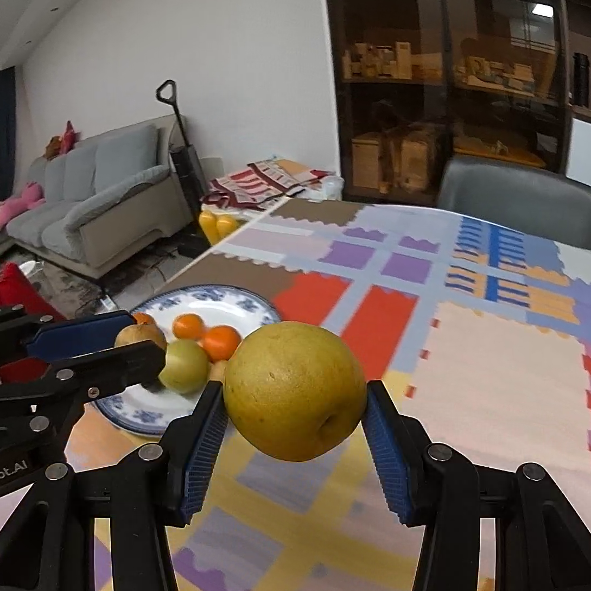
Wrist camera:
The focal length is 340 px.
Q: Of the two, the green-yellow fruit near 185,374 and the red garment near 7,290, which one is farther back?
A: the red garment
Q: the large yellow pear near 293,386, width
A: 45 millimetres
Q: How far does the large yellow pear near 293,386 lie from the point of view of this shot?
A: 97 millimetres
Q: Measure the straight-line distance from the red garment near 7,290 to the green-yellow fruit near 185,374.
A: 416 millimetres
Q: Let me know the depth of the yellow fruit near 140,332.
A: 149 millimetres
